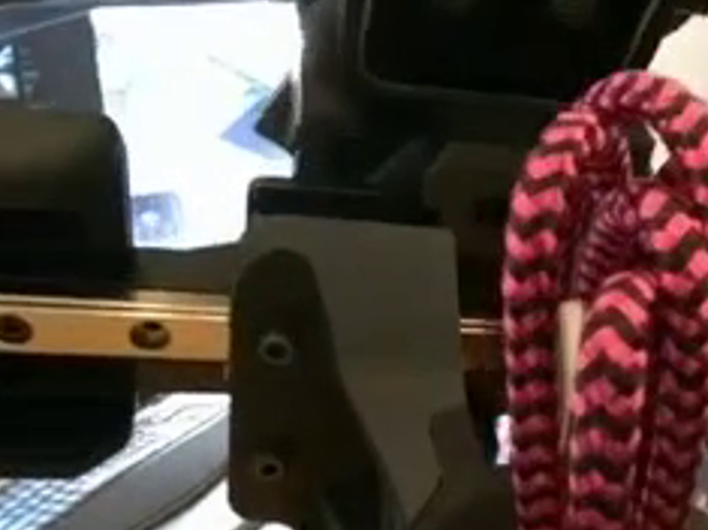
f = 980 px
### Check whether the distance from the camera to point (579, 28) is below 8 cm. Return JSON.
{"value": false}

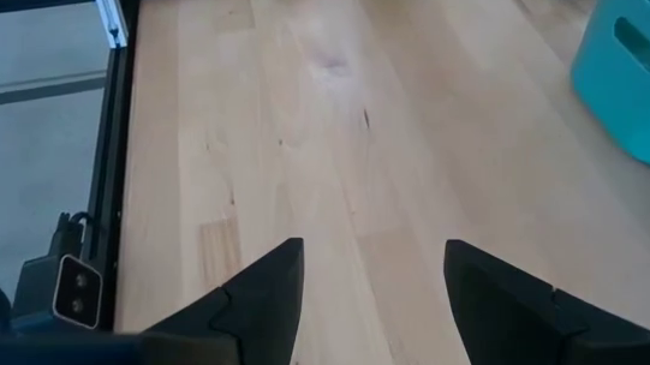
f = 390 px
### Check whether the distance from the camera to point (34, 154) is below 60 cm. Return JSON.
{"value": false}

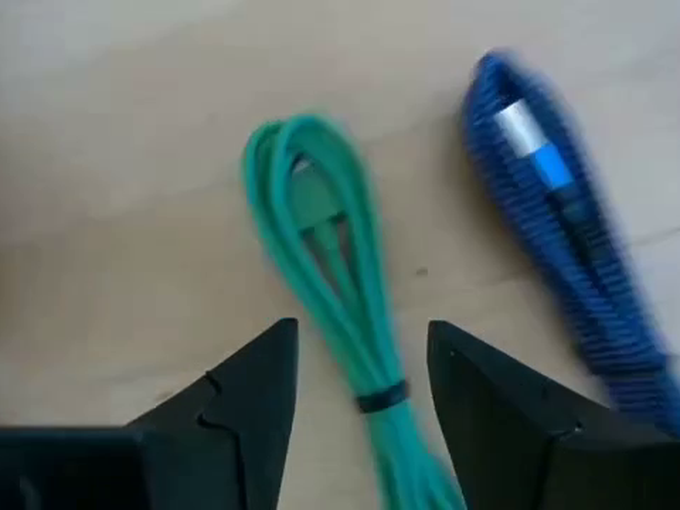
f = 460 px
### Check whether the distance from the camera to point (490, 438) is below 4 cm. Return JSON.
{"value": false}

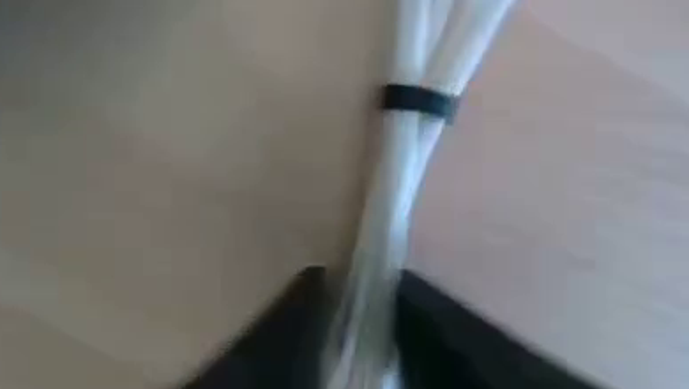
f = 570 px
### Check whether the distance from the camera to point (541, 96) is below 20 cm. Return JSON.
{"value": true}

